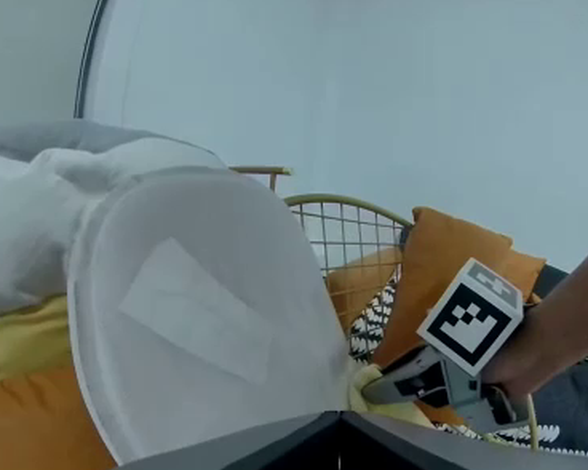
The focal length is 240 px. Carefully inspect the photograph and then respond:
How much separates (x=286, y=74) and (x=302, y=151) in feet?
1.409

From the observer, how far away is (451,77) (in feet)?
3.189

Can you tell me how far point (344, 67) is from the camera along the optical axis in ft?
4.247

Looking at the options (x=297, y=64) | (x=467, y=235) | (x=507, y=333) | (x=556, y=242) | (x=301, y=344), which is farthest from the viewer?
(x=297, y=64)

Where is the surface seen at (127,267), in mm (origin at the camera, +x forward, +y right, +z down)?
(120, -91, 14)

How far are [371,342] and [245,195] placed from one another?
57.1 centimetres

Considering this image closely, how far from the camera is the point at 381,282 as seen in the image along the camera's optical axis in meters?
0.858

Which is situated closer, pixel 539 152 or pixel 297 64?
pixel 539 152

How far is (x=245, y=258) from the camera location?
8.25 inches

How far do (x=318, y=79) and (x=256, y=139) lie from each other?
59.2 centimetres

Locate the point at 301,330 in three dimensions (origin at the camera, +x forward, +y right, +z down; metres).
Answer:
(0.236, 0.006, 0.098)

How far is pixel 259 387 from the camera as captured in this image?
0.151 meters

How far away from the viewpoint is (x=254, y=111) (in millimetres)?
1158

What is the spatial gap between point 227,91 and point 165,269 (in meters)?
1.127

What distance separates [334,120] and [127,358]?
149.3cm

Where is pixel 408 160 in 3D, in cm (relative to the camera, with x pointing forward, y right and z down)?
(115.5, 56.7, -40.1)

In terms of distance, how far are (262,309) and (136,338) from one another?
0.368ft

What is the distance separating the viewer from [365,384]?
0.818ft

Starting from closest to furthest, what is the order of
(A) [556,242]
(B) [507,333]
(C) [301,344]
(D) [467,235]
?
1. (B) [507,333]
2. (C) [301,344]
3. (D) [467,235]
4. (A) [556,242]

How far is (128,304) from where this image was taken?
111 millimetres

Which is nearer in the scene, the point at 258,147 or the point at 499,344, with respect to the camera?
the point at 499,344

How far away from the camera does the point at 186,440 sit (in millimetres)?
89
